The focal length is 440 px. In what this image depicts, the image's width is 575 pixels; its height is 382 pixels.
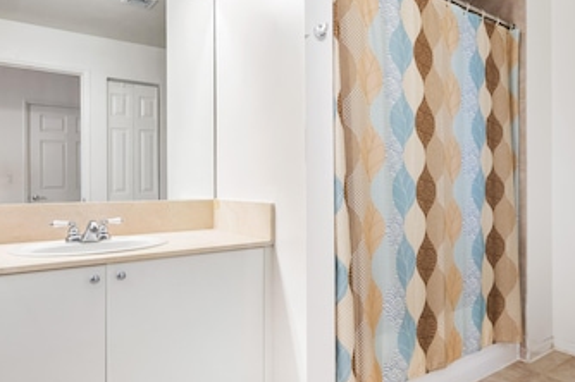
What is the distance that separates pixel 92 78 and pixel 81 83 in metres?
0.05

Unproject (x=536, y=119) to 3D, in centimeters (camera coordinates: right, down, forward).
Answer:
(151, -43, 246)

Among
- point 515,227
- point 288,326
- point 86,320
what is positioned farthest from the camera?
point 515,227

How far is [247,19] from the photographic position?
1919 mm

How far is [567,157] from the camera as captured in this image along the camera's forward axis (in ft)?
8.21

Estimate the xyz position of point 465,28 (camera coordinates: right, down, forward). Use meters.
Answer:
(0.94, -0.85, 2.16)

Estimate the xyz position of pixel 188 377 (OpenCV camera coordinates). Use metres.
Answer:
(-0.33, 0.64, 1.58)

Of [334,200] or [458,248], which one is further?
[458,248]

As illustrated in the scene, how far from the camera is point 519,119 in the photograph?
2.45 metres

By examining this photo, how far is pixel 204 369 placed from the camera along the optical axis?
5.29 ft

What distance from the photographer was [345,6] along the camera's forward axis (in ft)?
5.63

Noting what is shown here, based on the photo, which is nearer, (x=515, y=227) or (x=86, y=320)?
(x=86, y=320)

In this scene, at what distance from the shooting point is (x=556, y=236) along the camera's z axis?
2.57 meters

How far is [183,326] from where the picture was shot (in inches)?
61.9

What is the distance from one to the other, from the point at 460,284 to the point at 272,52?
4.74ft

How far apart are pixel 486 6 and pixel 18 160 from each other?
266 cm

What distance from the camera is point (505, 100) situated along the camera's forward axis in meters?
2.39

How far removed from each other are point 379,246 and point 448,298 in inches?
21.7

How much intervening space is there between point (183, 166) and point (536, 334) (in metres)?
2.23

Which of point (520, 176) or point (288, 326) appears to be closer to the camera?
point (288, 326)

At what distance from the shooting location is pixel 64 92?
1.93 m

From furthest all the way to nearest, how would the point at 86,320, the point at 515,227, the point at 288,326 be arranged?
the point at 515,227, the point at 288,326, the point at 86,320

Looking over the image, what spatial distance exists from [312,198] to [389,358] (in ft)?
2.75
